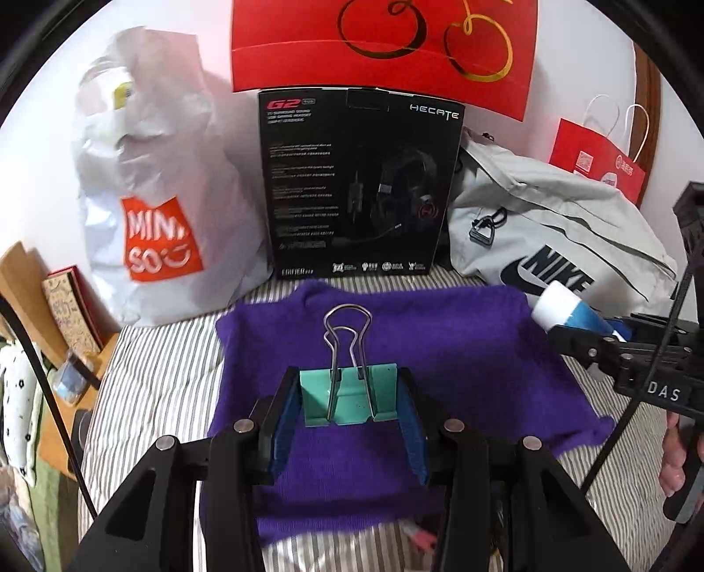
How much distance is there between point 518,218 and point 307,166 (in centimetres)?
26.0

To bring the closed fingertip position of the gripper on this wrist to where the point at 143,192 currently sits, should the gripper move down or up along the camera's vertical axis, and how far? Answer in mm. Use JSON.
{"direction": "up", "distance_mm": 119}

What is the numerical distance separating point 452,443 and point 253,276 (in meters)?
0.299

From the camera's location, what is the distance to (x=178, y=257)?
207mm

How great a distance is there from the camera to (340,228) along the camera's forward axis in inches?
11.83

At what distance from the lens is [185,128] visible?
0.147m

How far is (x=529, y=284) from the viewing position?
0.279 metres

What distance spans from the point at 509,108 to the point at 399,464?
0.366m

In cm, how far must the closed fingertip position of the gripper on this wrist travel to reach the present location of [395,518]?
13.0

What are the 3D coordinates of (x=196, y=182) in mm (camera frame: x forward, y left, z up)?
(173, 120, 97)

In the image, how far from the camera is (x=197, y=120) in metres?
0.155

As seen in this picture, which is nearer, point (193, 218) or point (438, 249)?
point (193, 218)

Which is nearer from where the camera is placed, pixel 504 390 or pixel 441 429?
pixel 441 429

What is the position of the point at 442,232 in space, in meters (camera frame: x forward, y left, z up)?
(0.354, -0.133, 0.102)

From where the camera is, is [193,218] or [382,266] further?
[382,266]

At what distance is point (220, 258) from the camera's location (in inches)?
9.70

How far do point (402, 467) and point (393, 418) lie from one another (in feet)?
0.365

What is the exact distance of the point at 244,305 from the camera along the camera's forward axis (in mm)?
263

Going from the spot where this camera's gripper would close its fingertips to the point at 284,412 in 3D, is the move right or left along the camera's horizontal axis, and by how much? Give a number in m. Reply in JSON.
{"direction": "left", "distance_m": 0.021}

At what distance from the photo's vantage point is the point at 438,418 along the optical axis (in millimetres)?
77

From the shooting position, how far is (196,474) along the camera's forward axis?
6.0cm

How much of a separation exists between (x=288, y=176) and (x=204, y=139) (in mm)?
99

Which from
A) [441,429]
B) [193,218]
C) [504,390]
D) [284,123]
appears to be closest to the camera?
[441,429]

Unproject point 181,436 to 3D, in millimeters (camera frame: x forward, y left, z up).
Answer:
(194, 155, -121)

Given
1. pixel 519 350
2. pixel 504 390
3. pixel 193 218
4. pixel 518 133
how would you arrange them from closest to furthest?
pixel 193 218 → pixel 504 390 → pixel 519 350 → pixel 518 133

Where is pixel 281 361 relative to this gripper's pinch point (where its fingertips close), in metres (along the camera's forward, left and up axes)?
(0.121, 0.064, -0.019)
